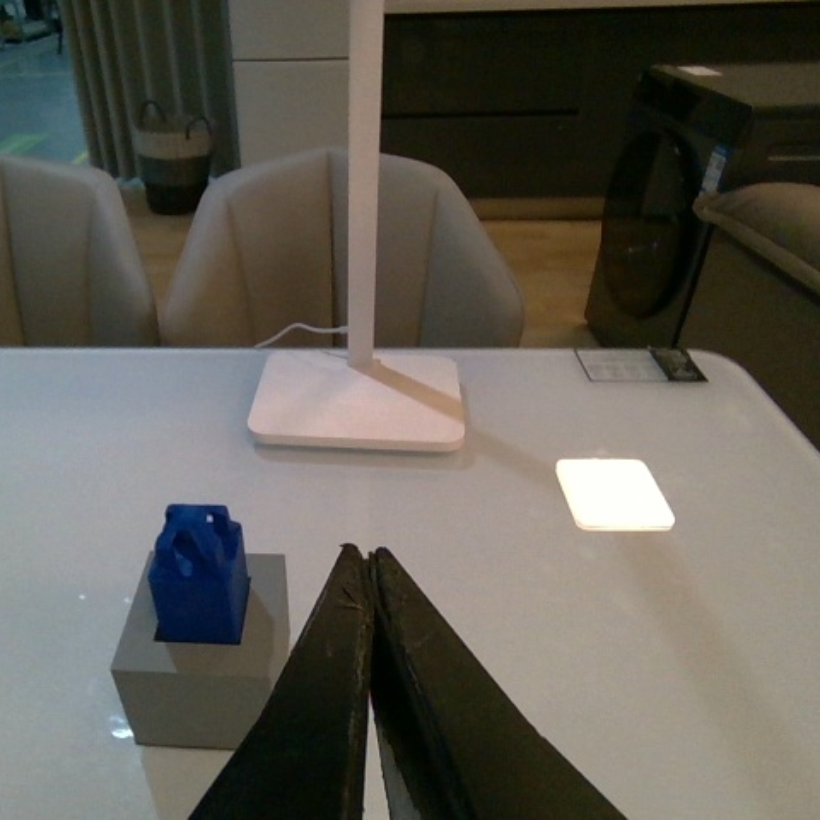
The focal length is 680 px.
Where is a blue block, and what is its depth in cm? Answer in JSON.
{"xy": [197, 576], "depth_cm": 35.2}
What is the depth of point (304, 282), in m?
0.97
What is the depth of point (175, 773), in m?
0.40
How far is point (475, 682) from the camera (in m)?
0.07
